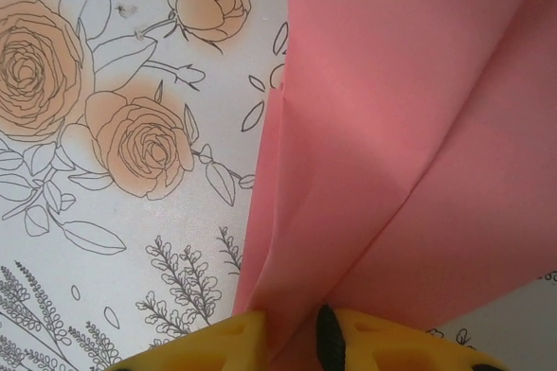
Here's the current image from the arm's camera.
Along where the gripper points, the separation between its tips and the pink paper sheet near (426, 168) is 0.006 metres.
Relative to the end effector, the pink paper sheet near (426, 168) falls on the right.
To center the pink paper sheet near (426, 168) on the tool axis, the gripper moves 0.028 metres right and 0.040 metres up.
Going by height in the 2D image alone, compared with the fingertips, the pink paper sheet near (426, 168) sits higher.
